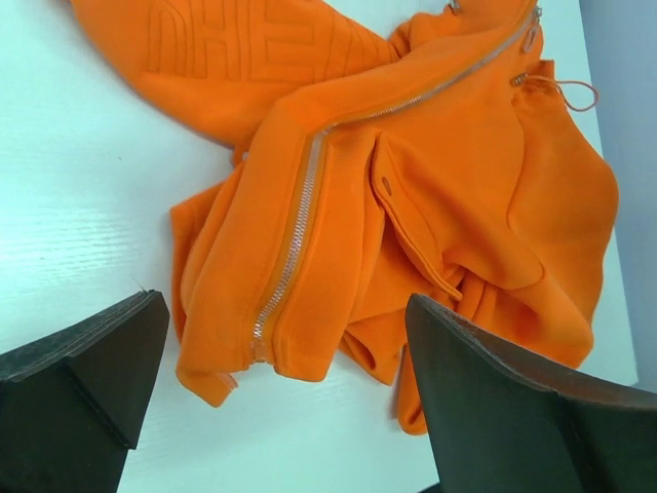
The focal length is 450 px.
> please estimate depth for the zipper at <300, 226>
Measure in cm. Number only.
27.9
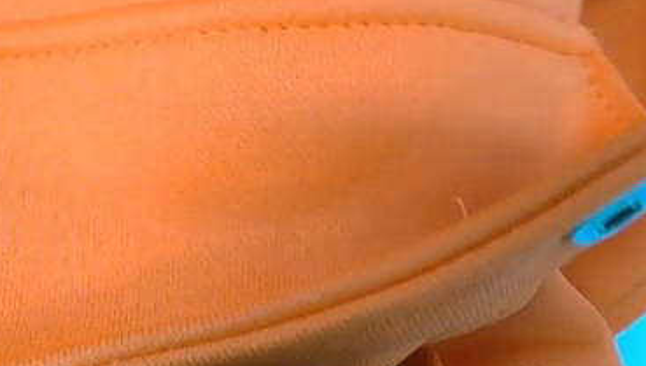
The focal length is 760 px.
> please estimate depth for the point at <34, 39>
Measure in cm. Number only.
11.8
